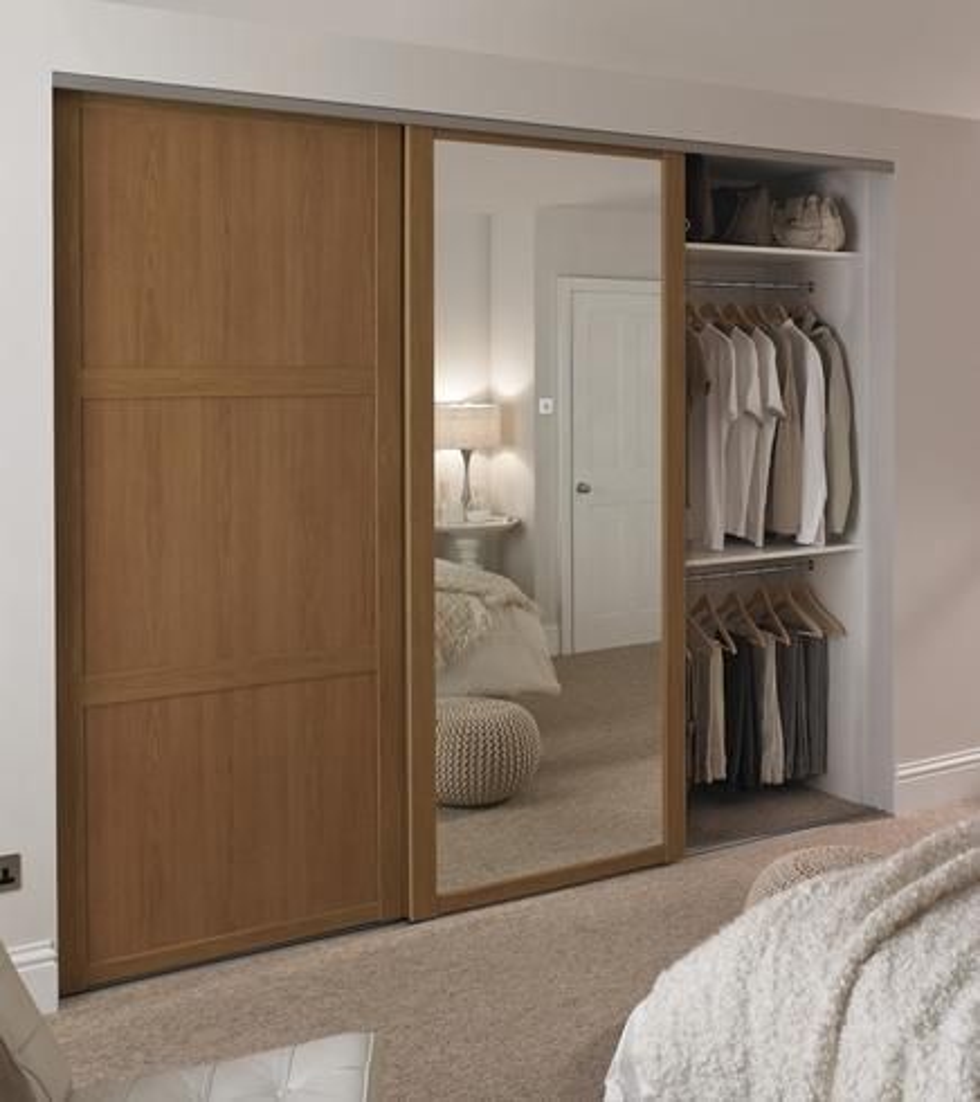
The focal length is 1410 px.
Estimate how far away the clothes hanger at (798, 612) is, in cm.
468.0
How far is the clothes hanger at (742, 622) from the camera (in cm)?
465.2
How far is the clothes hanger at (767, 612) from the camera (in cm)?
468.8
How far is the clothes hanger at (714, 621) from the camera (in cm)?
457.8
